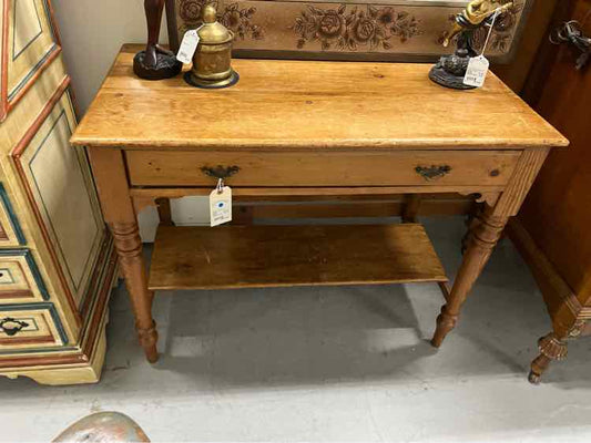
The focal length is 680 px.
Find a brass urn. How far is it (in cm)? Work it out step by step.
Pixel: (213, 54)
Endpoints: (212, 4), (212, 88)
Apparent size = 88 − 4 = 84 px
True size ≈ 17.3 cm
Depth = focal length × true size ÷ apparent size = 680 × 17.3 ÷ 84 = 140.0 cm
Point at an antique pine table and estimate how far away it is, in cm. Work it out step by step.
Pixel: (305, 162)
Endpoints: (95, 178), (564, 145)
Apparent size = √((564 − 95)² + (178 − 145)²) = 470 px
True size ≈ 96.3 cm
Depth = focal length × true size ÷ apparent size = 680 × 96.3 ÷ 470 = 139.3 cm
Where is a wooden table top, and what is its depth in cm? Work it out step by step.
Pixel: (308, 109)
Endpoints: (89, 109), (564, 138)
Apparent size = √((564 − 89)² + (138 − 109)²) = 476 px
True size ≈ 96.8 cm
Depth = focal length × true size ÷ apparent size = 680 × 96.8 ÷ 476 = 138.3 cm
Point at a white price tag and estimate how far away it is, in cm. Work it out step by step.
Pixel: (221, 206)
Endpoints: (217, 225), (223, 186)
Apparent size = √((223 − 217)² + (225 − 186)²) = 39 px
True size ≈ 7.8 cm
Depth = focal length × true size ÷ apparent size = 680 × 7.8 ÷ 39 = 136.0 cm
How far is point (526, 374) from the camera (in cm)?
176.3
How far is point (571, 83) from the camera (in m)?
1.661
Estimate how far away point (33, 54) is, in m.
1.414
